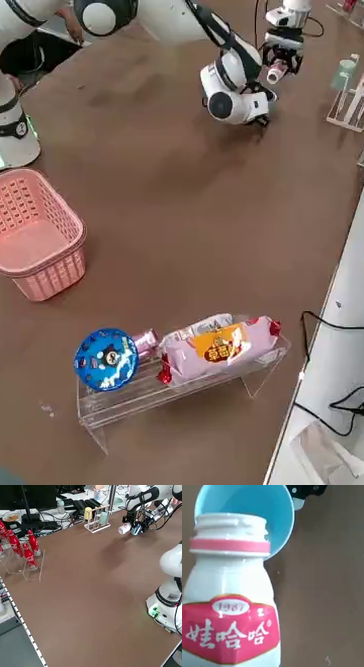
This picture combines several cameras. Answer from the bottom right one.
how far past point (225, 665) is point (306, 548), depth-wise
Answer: 17 cm.
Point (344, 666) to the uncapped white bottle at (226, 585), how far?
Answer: 22 cm.
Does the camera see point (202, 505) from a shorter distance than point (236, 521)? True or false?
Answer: False.
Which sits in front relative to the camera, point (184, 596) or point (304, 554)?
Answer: Point (184, 596).
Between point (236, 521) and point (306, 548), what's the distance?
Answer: 17 cm.
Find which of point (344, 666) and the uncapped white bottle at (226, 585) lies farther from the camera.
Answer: Point (344, 666).
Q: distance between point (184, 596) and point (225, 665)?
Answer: 4 cm.
